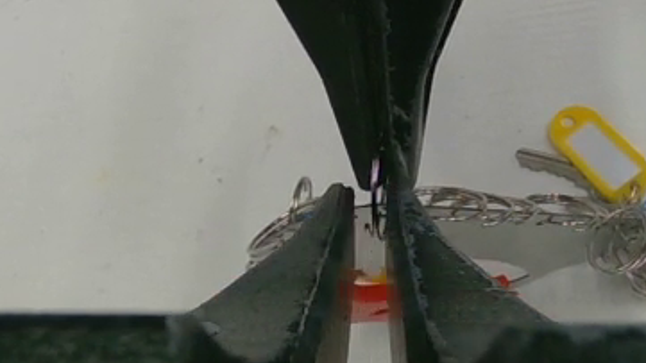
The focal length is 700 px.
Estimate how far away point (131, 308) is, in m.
0.321
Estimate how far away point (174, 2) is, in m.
0.397
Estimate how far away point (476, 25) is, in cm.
32.9
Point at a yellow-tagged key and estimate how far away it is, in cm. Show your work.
Location: (584, 138)
Opposite edges: (559, 113), (641, 195)
Size in pixels = √((641 - 559)² + (195 - 113)²) = 116 px
Real size ≈ 4.7 cm
Depth = focal length · real size / size in pixels = 700 · 4.7 / 116 = 28.4 cm
